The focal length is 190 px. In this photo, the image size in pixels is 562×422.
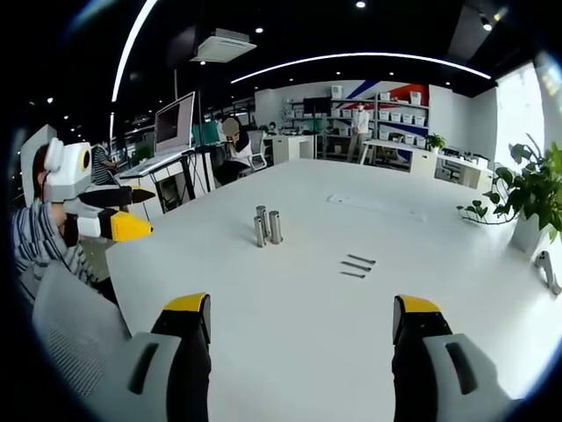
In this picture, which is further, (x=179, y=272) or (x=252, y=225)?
(x=252, y=225)

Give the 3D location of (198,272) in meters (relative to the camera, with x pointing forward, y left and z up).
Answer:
(0.291, 0.166, -0.101)

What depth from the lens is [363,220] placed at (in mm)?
436

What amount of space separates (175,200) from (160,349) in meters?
2.90

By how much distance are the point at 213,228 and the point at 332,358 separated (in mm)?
380

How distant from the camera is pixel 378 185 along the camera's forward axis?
2.208ft

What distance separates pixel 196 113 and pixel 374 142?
2.77 meters

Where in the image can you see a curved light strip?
[351,54]

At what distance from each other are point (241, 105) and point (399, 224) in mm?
6685

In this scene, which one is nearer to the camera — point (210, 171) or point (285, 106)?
point (210, 171)

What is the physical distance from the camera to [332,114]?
199.87 inches

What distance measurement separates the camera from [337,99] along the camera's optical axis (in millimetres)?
4685

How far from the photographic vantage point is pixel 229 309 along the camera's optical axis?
227 millimetres

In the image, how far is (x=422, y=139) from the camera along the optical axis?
3663 mm

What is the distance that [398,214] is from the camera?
45.2cm

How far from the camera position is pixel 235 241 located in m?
0.38

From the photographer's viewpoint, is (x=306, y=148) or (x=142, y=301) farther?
(x=306, y=148)

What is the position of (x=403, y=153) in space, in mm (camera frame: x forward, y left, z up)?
(3695, -2661, 1479)
